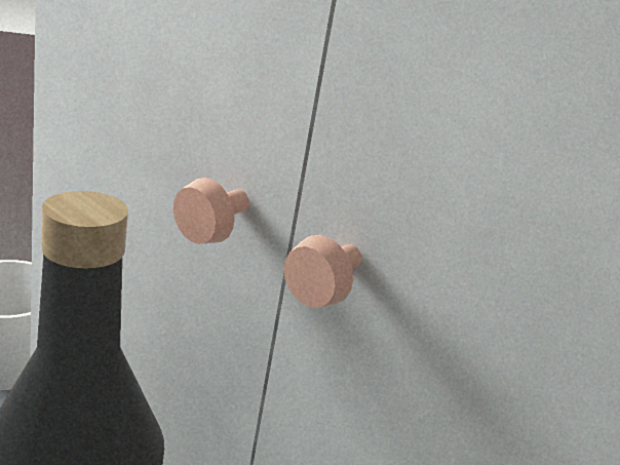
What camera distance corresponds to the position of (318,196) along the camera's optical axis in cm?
31.1

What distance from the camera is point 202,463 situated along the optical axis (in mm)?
405

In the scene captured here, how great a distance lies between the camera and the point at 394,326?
0.305m

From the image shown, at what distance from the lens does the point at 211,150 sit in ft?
1.119

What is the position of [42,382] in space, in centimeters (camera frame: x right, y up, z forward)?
(-10.4, -5.8, 30.7)

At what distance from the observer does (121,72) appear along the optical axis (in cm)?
36.4

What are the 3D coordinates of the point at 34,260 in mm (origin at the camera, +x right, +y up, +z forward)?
(-156, -16, 451)

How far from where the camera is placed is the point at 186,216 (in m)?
0.320

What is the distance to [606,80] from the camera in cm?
23.0

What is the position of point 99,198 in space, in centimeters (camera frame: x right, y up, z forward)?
(-8.0, 1.3, 30.0)

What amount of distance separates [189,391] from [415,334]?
0.479 feet

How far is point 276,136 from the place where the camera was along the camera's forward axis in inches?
12.46

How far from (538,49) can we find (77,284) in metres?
0.182

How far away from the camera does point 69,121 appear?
1.304ft

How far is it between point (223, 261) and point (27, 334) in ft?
1.061
